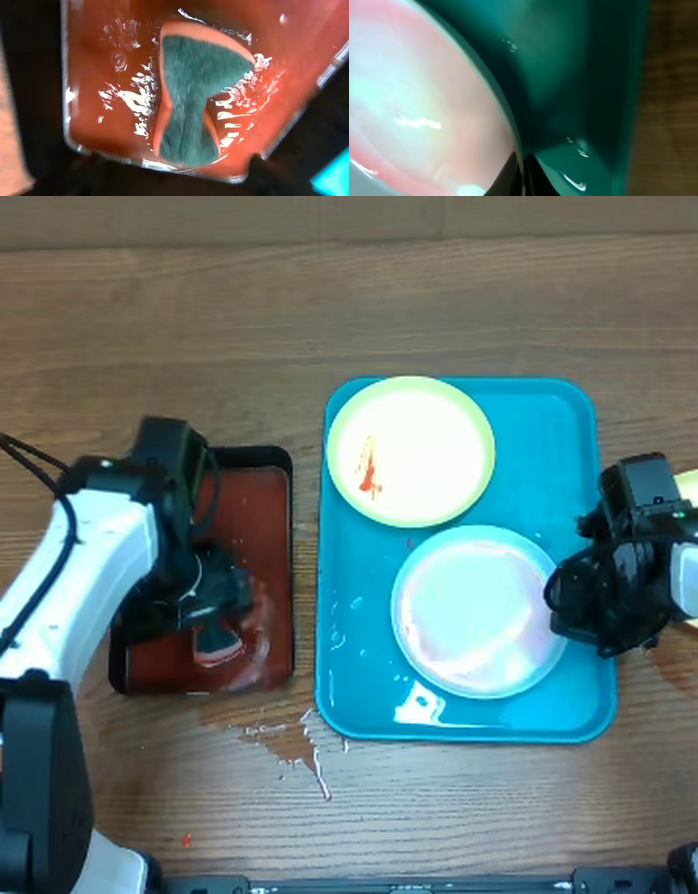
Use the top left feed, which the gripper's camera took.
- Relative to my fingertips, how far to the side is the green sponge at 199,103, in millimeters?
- Right: 15 mm
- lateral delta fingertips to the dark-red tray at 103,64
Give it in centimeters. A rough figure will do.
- Left: 5 cm
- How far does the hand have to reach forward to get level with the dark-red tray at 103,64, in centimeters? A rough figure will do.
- 5 cm
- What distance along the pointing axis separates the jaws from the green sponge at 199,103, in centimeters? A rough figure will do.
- 2 cm
